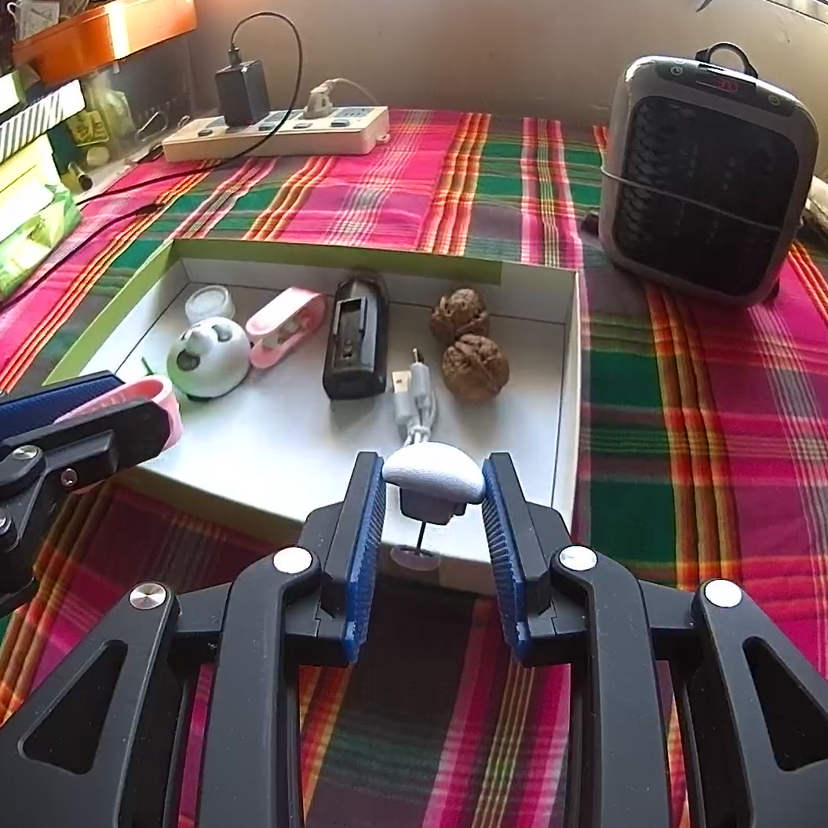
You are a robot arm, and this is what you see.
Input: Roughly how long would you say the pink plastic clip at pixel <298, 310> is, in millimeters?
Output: Roughly 45 mm
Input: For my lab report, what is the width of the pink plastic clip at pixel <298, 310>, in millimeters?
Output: Roughly 25 mm
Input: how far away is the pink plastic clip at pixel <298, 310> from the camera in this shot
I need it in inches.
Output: Roughly 9.0 in
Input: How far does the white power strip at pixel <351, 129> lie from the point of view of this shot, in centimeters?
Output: Roughly 40.9 cm
